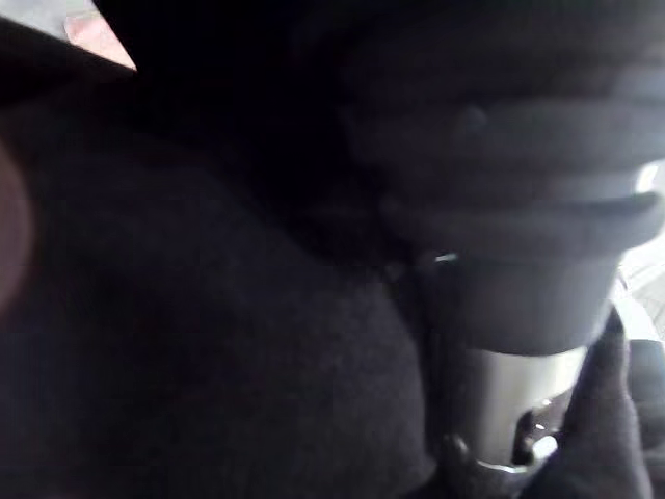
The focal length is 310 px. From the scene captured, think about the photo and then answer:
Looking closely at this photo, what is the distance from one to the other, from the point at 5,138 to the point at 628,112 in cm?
15.9

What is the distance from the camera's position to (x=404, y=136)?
64mm

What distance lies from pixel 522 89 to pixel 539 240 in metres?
0.027

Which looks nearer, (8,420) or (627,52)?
(627,52)

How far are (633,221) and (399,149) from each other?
0.047 meters

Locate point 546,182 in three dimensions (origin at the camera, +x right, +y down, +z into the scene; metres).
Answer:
(0.039, -0.015, 0.059)

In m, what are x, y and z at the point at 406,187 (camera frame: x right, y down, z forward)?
(0.015, -0.016, 0.071)

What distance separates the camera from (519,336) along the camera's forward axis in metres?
0.070

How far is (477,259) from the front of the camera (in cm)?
6.8

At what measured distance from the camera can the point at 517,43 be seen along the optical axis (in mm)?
50

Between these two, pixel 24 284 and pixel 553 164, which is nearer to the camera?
pixel 553 164

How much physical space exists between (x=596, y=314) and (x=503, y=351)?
0.81 inches

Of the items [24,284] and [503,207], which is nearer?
[503,207]

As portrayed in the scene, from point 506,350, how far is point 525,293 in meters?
0.014

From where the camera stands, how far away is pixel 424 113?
0.061 meters

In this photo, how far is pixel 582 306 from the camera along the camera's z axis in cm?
6.5

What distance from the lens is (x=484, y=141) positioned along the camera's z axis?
0.192ft

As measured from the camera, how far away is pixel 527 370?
0.241ft

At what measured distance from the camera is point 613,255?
61 mm

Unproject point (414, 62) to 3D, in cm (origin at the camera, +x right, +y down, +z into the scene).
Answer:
(1.4, -3.6, 5.8)
